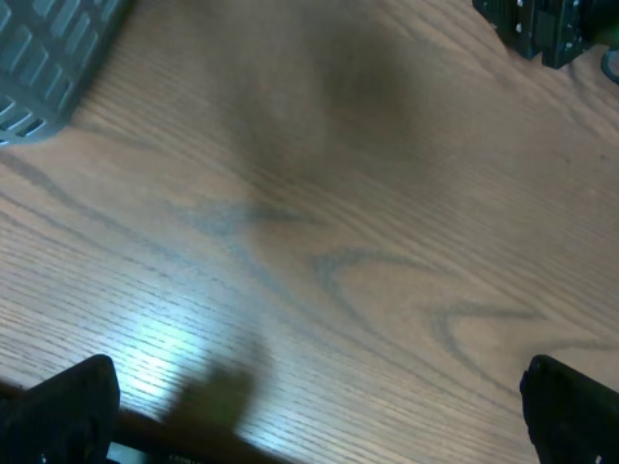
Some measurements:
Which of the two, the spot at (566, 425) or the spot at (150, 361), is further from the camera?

spot at (150, 361)

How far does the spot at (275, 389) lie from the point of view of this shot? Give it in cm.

33.2

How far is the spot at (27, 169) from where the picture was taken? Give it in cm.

30.4

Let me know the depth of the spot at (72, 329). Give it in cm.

30.6

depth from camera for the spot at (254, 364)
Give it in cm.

33.0

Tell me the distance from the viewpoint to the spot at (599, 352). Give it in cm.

39.1

